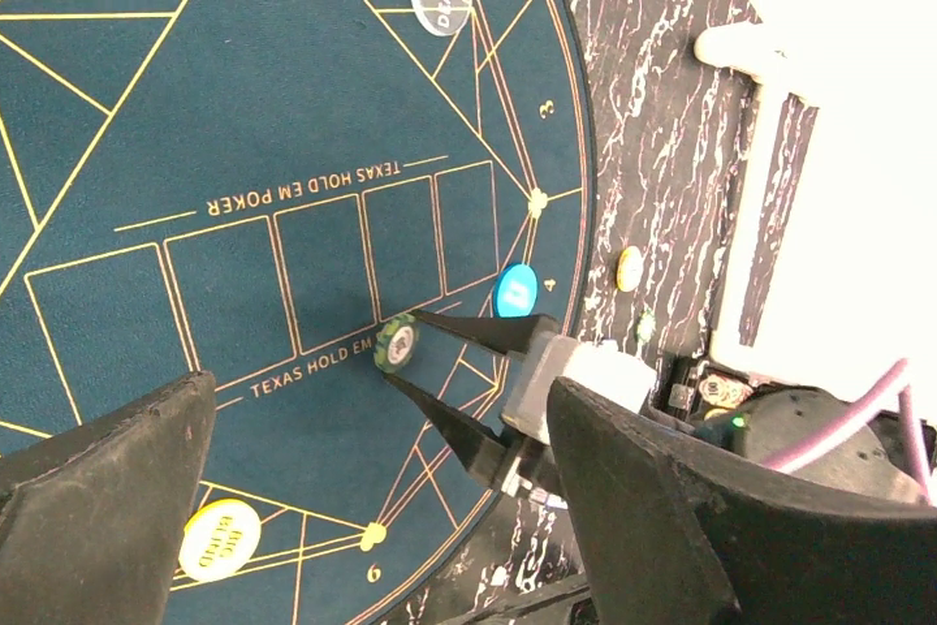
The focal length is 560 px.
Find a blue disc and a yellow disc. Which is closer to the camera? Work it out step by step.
Blue disc: at (517, 283), depth: about 46.1 cm
Yellow disc: at (223, 527), depth: about 33.3 cm
Compare the depths: 33.3 < 46.1
Closer: yellow disc
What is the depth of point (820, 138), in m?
0.88
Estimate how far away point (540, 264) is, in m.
0.48
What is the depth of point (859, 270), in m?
0.82
